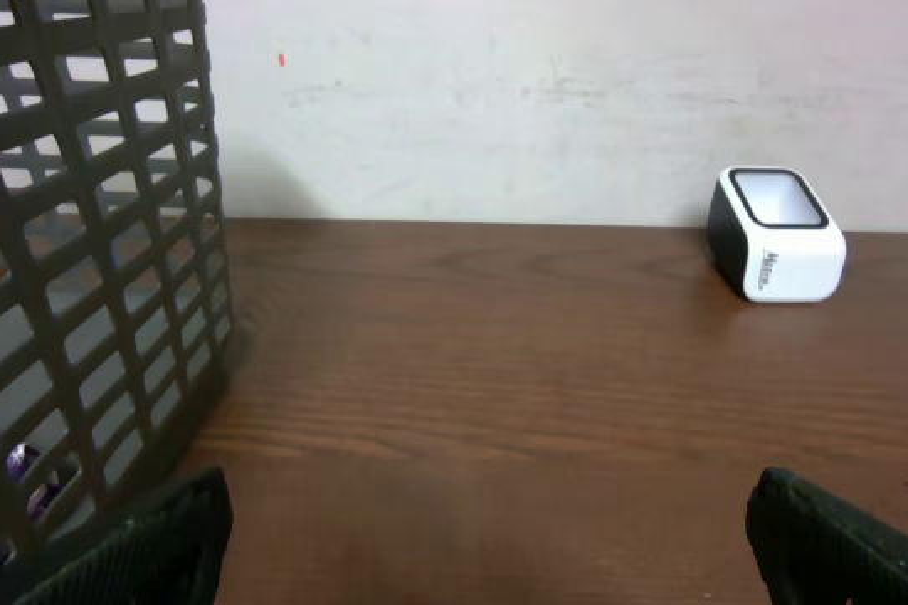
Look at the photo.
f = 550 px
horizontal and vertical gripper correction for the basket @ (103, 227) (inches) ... 6.1 to the left, 0.1 up
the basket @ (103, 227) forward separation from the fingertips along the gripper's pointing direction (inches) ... 5.5
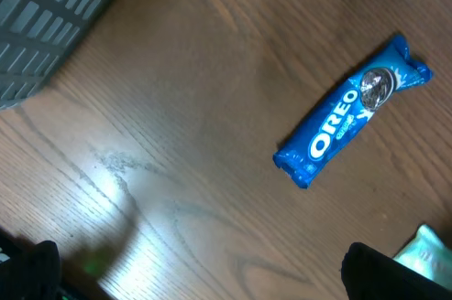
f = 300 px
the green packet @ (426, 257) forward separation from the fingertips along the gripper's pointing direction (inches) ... 8.6
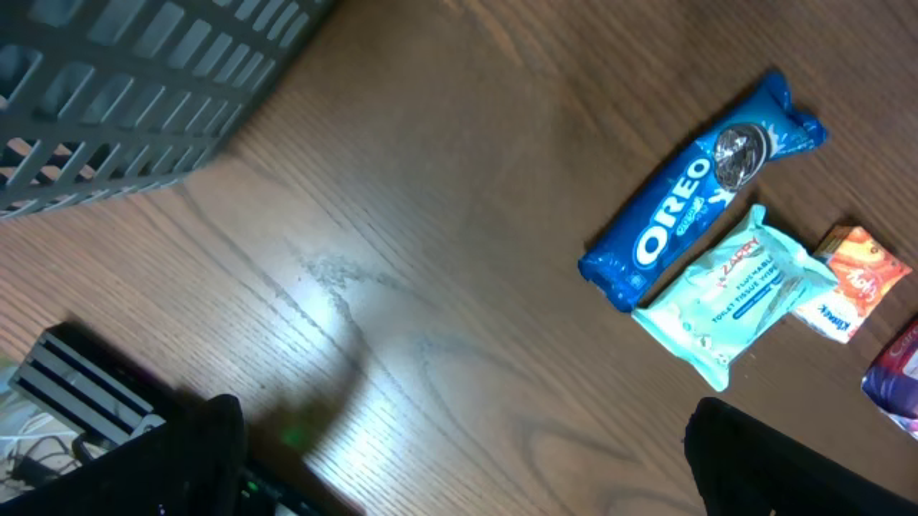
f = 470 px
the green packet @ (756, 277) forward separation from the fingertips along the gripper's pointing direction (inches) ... 8.4
